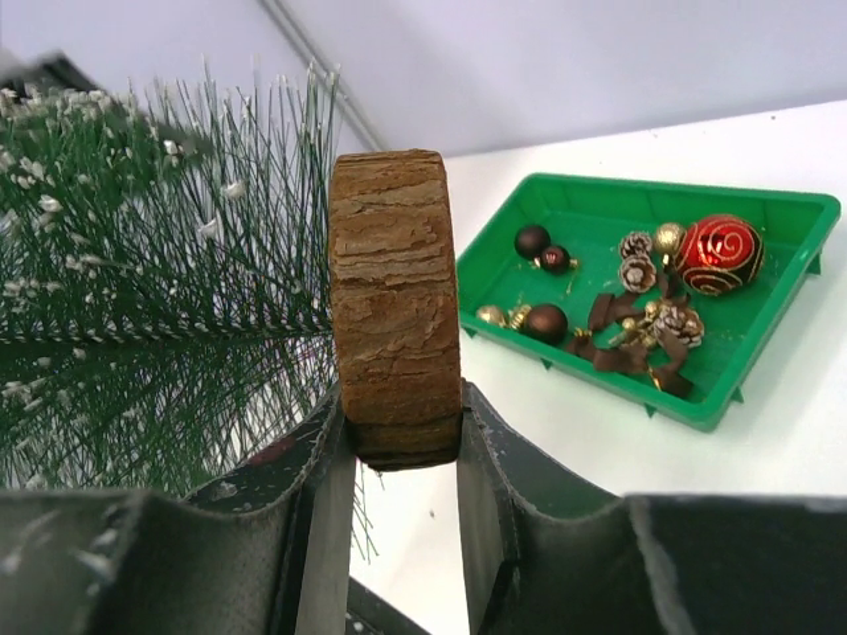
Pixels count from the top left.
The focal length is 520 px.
- Toward the tray at [586, 214], does the gold ornament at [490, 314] need to move up or down in the image?
a: up b: down
- a: up
- Which way along the image's horizontal axis does the pine cone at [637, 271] need to go to meet the gold ornament? Select left or right.
a: left b: right
- a: left
- From this view, does the pine cone appear narrower than 2 centimeters?
a: Yes b: No
- b: No
- For the tray at [586, 214] to reach the location of the small dark red bauble at [534, 238], what distances along the camera's left/right, up/down and forward/back are needed?
a: 7.5 centimeters right, 3.5 centimeters up, 1.9 centimeters back b: 7.5 centimeters left, 3.5 centimeters up, 1.9 centimeters back c: 7.5 centimeters right, 3.5 centimeters down, 1.9 centimeters back d: 7.5 centimeters left, 3.5 centimeters down, 1.9 centimeters back
- d: 7.5 centimeters left, 3.5 centimeters down, 1.9 centimeters back
